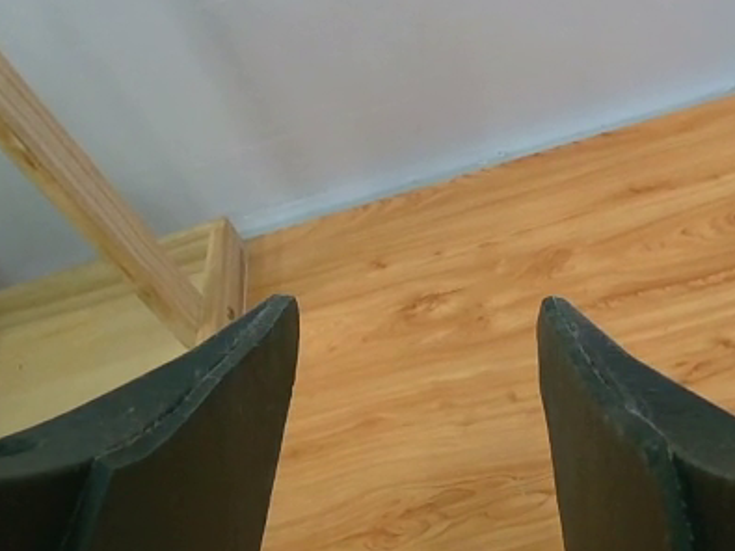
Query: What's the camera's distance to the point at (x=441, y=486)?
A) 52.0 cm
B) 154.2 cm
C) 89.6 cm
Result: A
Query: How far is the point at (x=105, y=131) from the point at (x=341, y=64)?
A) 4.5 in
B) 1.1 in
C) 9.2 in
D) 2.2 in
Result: C
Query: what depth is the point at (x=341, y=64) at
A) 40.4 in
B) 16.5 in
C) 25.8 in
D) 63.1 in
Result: C
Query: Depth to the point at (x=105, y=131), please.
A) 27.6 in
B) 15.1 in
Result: A
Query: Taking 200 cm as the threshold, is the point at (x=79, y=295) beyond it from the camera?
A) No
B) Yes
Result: A
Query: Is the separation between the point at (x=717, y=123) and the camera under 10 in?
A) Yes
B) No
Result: B
